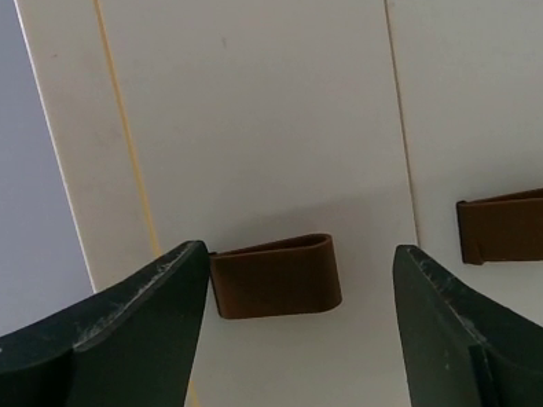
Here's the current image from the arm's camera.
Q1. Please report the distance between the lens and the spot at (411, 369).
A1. 4.7 inches

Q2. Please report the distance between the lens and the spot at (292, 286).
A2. 6.0 inches

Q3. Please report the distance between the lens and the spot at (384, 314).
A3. 6.7 inches

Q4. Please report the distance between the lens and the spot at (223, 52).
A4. 5.8 inches

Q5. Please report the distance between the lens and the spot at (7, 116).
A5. 20.4 inches

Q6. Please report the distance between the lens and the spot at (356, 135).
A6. 6.1 inches

